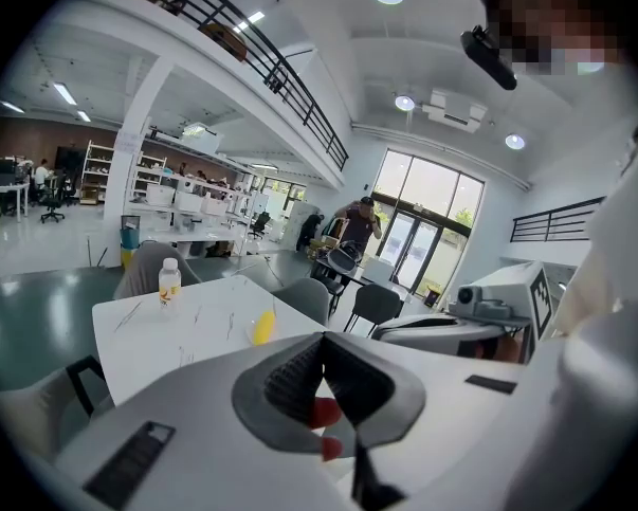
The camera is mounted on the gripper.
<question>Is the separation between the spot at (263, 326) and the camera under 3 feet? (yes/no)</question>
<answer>Yes</answer>
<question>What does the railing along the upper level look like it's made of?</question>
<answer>It looks like dark painted metal.</answer>
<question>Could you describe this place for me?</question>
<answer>This is a bright, open indoor workspace with white walls, a high ceiling and an upper level with railings. There are tables and chairs nearby, with shelves and desks further back on the left. Tall windows and glass doors let in daylight, and a few people are around.</answer>
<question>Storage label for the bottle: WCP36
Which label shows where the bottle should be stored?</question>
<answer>WCP36</answer>
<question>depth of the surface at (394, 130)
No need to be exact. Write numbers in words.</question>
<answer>Thirteen feet</answer>
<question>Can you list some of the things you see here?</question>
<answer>Tables, chairs, a bottle, shelves, people, railings, ceiling lights</answer>
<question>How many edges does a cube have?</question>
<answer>A cube has twelve edges.</answer>
